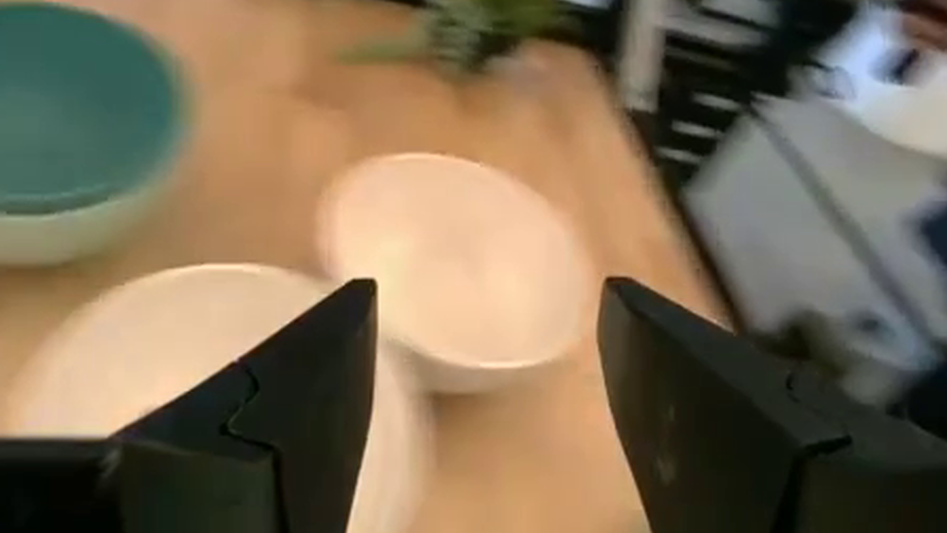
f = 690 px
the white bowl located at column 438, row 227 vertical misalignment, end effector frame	Down 0.12 metres.
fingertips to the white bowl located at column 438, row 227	0.33 metres.
